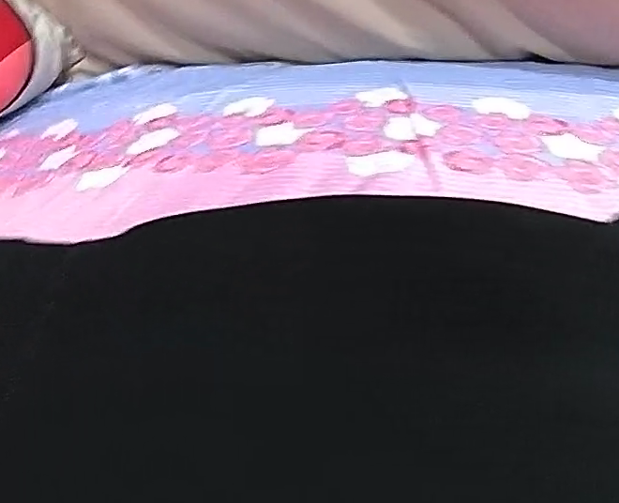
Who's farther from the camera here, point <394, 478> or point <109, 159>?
Point <109, 159>, I'd say.
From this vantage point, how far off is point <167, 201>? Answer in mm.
Roughly 344 mm.
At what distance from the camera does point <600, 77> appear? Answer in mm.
I'd say 427 mm.
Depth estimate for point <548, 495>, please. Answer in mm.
Somewhere near 131 mm.
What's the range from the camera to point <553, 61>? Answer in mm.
Its depth is about 452 mm.
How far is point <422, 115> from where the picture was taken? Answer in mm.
The depth is 394 mm.
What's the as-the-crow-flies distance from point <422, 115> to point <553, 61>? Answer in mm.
Straight line: 159 mm.
